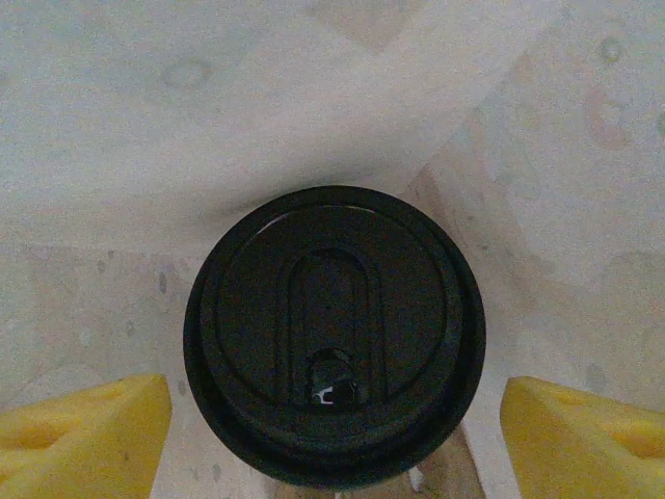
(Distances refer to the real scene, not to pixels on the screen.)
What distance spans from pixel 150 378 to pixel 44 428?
0.063 feet

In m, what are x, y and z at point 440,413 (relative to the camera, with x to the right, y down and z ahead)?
(0.029, 0.044, 0.109)

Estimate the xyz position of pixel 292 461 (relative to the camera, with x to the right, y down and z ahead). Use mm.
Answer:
(-10, 54, 105)

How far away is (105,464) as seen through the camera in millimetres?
70

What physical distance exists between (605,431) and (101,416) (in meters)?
0.087

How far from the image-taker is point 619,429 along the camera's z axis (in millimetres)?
70

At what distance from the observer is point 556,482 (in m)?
0.073

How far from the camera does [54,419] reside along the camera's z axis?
0.235ft

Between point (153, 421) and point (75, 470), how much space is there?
2.5 cm

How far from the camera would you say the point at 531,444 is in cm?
8.1

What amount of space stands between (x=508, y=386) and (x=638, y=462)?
0.109ft

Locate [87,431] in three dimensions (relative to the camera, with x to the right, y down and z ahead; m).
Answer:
(-0.040, 0.030, 0.066)

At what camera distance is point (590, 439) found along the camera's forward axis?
0.064 m

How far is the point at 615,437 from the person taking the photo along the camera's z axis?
71mm

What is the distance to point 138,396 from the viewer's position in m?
0.081

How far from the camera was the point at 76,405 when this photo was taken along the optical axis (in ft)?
0.243
